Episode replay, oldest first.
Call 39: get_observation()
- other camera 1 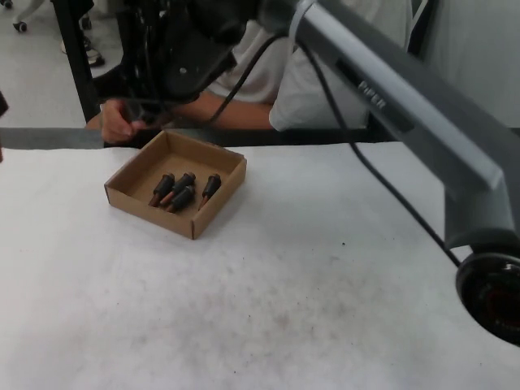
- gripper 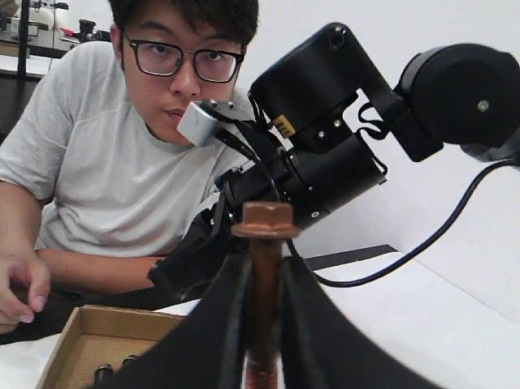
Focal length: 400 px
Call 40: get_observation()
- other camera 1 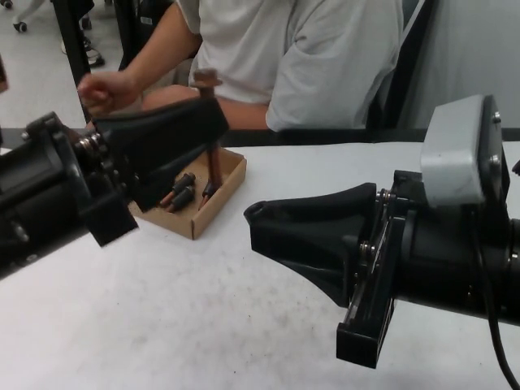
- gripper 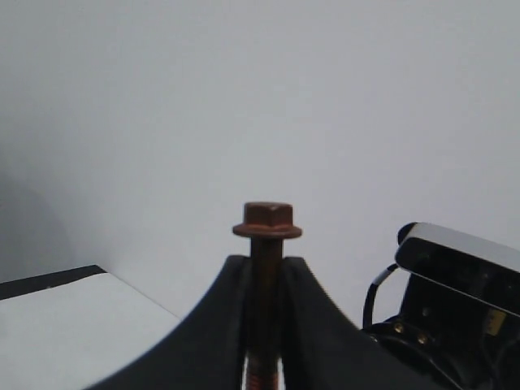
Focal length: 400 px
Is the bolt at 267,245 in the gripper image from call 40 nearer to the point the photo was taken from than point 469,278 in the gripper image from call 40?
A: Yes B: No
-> A
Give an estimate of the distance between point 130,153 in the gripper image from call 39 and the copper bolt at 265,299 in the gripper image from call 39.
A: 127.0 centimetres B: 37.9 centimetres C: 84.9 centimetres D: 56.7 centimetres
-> D
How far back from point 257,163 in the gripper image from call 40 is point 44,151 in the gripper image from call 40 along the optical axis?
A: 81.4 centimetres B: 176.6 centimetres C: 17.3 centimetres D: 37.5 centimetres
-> C
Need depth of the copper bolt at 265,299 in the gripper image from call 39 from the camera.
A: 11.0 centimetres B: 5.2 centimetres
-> A
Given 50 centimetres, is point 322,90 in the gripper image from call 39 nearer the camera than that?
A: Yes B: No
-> A
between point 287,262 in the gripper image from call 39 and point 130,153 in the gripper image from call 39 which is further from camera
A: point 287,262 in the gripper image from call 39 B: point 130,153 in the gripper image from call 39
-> B
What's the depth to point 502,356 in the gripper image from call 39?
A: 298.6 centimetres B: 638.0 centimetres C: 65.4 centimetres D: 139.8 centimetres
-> C
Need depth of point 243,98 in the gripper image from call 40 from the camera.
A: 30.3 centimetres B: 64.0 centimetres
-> B
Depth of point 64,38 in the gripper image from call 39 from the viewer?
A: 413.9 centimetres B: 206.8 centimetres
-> B
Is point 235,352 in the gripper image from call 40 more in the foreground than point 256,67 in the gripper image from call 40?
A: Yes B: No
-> A
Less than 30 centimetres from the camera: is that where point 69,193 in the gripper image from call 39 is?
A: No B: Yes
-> A
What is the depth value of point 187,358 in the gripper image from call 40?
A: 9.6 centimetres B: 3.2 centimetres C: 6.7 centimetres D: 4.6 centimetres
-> C
